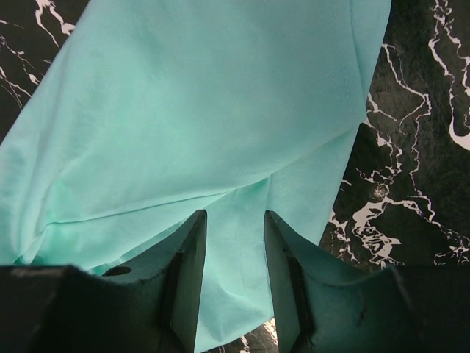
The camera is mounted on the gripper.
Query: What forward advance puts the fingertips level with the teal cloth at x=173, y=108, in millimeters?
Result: 83 mm
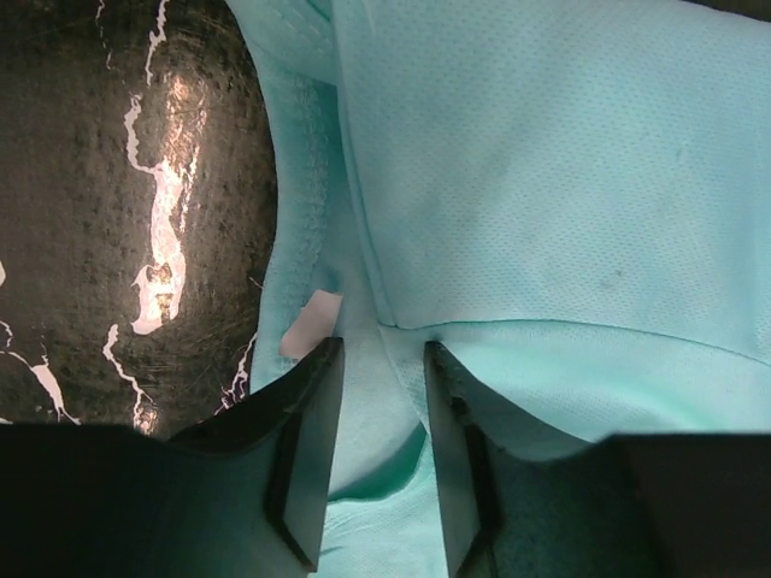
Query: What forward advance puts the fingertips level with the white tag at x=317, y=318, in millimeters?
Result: 6 mm
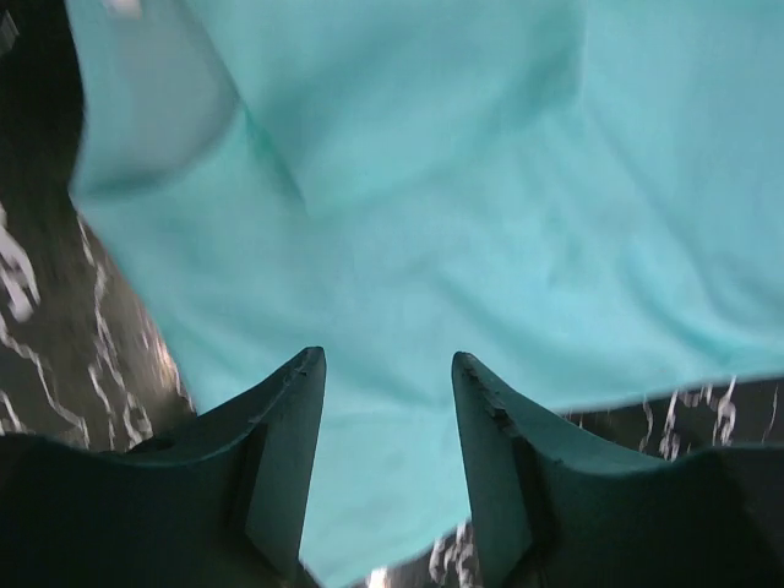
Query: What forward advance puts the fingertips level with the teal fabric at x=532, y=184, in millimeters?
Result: 129 mm
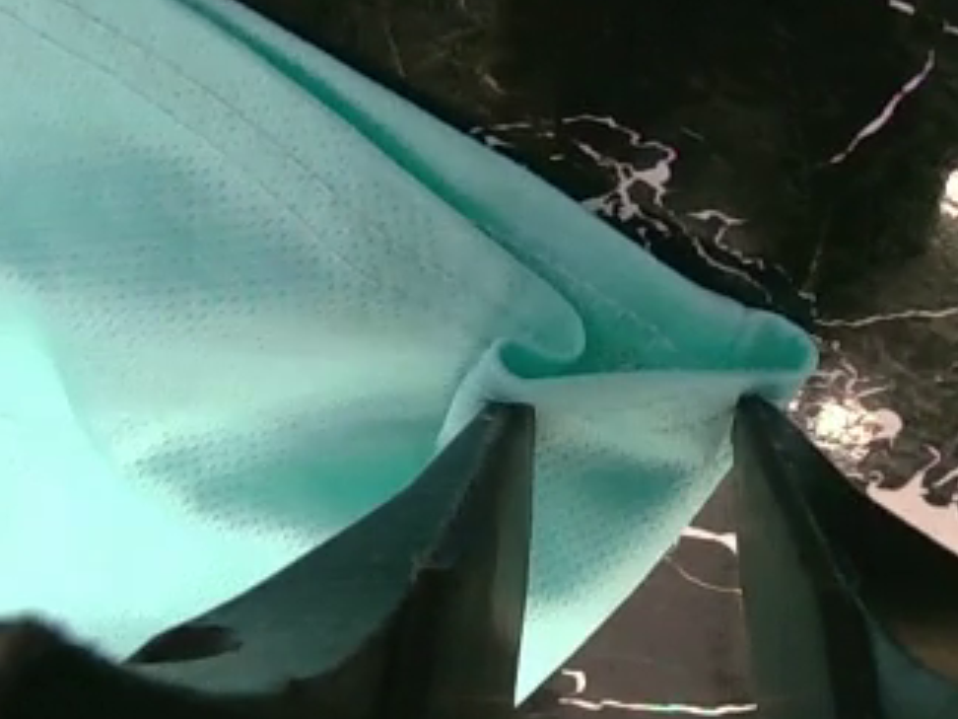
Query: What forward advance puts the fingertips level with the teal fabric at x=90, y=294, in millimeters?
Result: 8 mm
